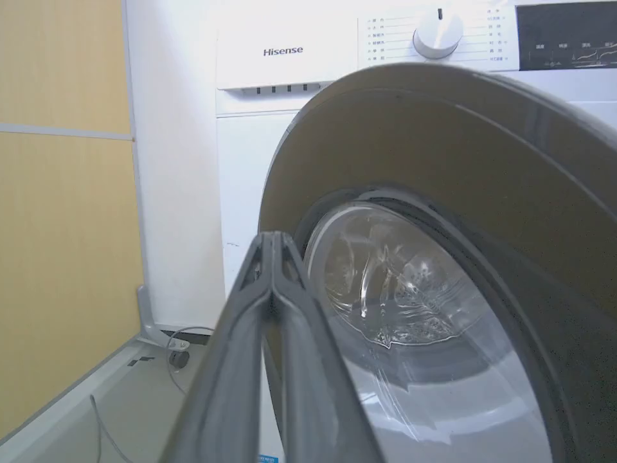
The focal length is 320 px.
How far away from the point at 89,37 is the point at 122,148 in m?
0.317

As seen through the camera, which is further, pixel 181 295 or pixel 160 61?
pixel 181 295

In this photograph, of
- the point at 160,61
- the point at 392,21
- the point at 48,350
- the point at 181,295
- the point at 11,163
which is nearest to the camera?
the point at 392,21

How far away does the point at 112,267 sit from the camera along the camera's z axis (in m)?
0.942

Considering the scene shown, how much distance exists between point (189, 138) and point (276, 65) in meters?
0.649

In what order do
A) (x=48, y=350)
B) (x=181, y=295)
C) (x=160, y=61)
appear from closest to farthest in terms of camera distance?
(x=48, y=350), (x=160, y=61), (x=181, y=295)

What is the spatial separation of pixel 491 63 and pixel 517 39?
0.044 m

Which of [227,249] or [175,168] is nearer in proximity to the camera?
[227,249]

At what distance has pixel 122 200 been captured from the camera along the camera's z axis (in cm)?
96.1

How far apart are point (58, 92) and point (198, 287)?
2.368 feet

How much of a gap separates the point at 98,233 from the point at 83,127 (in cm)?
30.4

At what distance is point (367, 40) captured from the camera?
1.380 ft

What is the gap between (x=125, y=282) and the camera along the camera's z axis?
101.1 centimetres

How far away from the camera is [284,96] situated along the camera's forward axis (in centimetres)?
43.6

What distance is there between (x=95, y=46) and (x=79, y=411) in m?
1.043

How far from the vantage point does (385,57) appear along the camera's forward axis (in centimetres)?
42.0

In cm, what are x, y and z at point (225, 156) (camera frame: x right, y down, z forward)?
(-12.5, -11.1, 45.7)

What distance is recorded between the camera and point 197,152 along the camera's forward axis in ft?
3.251

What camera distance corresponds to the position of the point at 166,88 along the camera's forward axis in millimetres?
946

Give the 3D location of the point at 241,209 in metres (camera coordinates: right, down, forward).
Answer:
(-0.102, -0.033, 0.473)

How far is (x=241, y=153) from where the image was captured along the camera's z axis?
45.4 cm

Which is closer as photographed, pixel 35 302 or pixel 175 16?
pixel 35 302

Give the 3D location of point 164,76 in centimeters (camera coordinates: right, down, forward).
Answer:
(-45.6, -49.1, 93.6)
